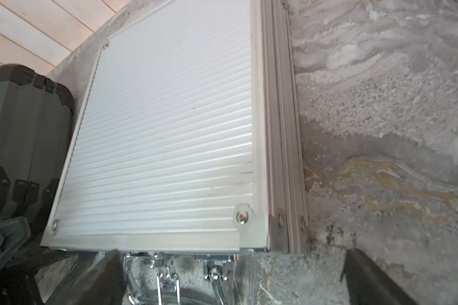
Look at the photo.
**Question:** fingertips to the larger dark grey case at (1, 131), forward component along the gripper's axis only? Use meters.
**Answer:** 0.202

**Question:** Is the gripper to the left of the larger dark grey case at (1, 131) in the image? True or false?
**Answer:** false

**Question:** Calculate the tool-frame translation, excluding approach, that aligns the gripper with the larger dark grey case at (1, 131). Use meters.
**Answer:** left: 0.284, down: 0.060

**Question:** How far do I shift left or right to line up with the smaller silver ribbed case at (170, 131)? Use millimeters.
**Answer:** left: 49

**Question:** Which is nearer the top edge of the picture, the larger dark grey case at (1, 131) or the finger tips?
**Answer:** the larger dark grey case at (1, 131)

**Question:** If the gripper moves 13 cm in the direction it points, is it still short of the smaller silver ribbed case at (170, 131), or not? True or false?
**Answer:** false

